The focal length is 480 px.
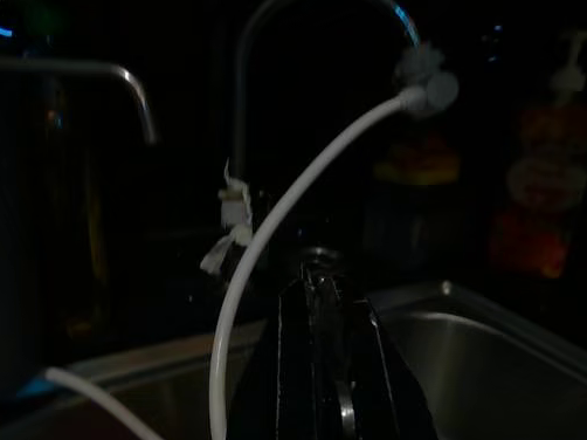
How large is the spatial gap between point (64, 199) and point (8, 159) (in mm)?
66

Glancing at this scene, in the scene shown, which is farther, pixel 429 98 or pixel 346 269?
pixel 346 269

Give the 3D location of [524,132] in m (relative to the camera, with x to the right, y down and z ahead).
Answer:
(0.248, -0.094, 0.523)

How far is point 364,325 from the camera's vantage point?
0.276ft

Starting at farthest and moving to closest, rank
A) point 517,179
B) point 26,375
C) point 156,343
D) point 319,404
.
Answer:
point 517,179
point 156,343
point 26,375
point 319,404

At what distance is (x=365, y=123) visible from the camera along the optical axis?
37.4 centimetres

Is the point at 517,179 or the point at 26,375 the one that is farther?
the point at 517,179

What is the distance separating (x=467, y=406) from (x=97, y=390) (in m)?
0.380

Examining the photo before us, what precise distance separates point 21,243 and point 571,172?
0.521 meters

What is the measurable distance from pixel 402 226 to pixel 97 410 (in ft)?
1.202

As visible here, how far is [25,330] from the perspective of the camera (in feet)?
1.083

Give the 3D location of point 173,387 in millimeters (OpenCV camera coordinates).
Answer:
(-103, 143, 402)

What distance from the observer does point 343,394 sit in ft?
0.238

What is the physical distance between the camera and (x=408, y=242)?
56.2 centimetres

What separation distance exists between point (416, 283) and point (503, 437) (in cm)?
18.0

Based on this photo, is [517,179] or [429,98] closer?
[429,98]

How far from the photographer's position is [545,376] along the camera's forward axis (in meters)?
0.458

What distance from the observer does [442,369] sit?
52.5cm

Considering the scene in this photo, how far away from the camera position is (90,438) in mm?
363

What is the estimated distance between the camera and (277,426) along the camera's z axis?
2.65 inches

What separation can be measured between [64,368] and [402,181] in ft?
1.241

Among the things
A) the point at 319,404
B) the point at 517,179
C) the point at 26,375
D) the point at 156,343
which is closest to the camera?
the point at 319,404

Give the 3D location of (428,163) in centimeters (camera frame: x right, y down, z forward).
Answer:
(14.9, -6.3, 53.6)
